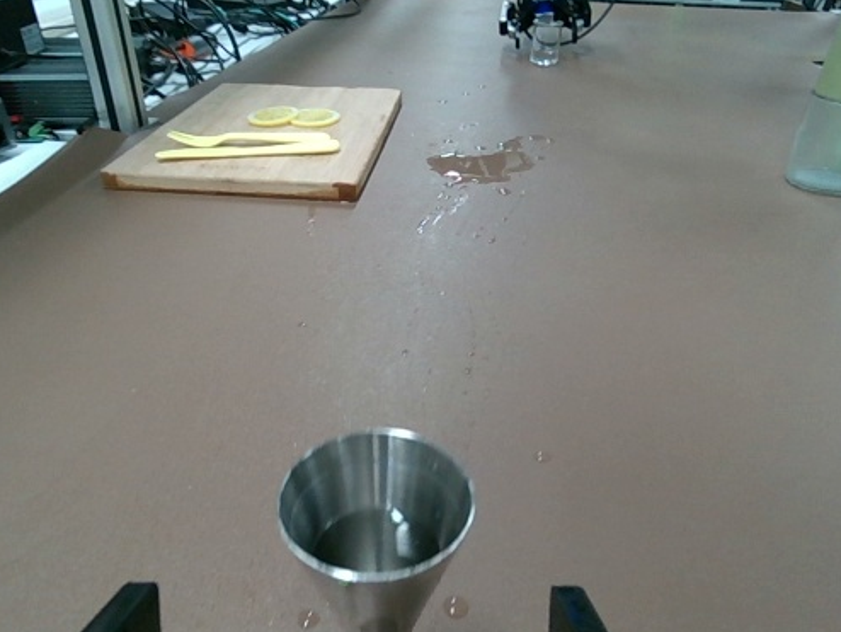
aligned with the steel jigger within 30 millimetres?
[A] Yes
[B] No
A
How far forward, along the gripper's axis, is the steel jigger from the tips of the jaws? (in mm)
20 millimetres.
